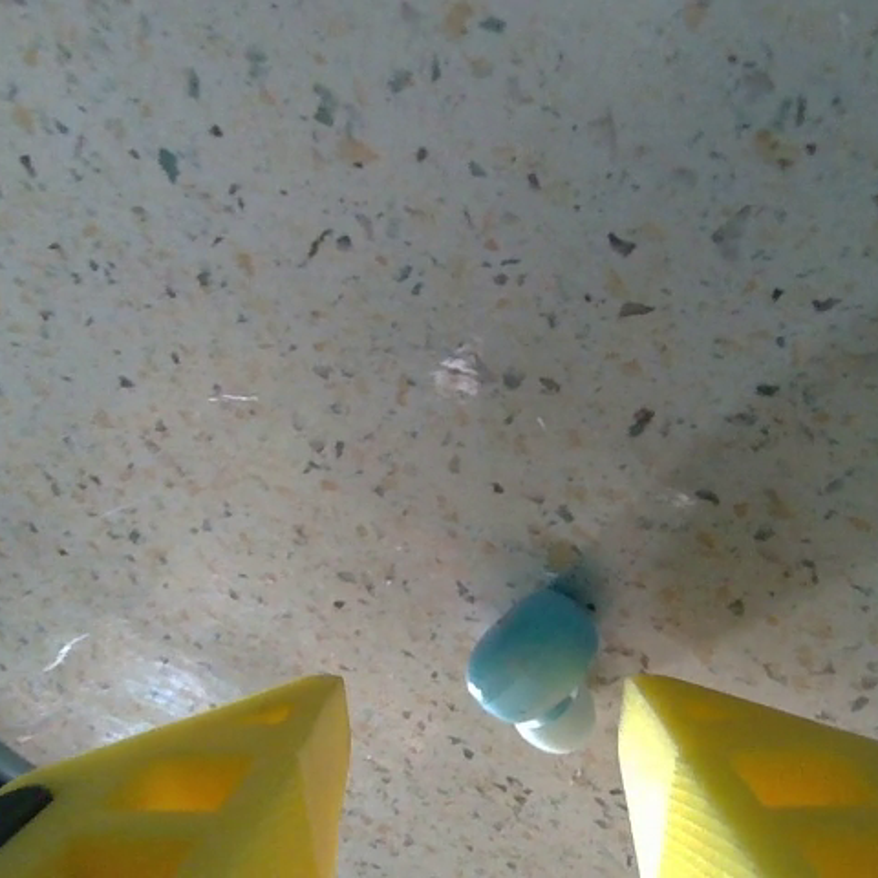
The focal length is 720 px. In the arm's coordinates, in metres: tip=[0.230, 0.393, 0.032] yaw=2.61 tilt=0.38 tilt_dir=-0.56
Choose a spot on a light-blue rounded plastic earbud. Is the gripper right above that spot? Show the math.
Light-blue rounded plastic earbud: pixel (535, 664)
Going straight down, the gripper lands at: (503, 673)
Error right in the picture ≈ 0.005 m
Error up in the picture ≈ 0.002 m
Picture right, in the arm's axes = (cos(yaw), sin(yaw)) = (cos(2.61), sin(2.61)) = (-0.862, 0.507)
Picture up, in the arm's axes = (-sin(yaw), cos(yaw)) = (-0.507, -0.862)
Move = error right × picture right + error up × picture up = 0.005 × (-0.862, 0.507) + 0.002 × (-0.507, -0.862) = (-0.005, 0.001) m
Goal = tip + move = (0.230, 0.393) + (-0.005, 0.001) = (0.225, 0.394) m
Distance to move = √((-0.005)² + 0.001²) = 0.005 m
Lined up (within 0.02 m)? 0.005 < 0.02, so yes
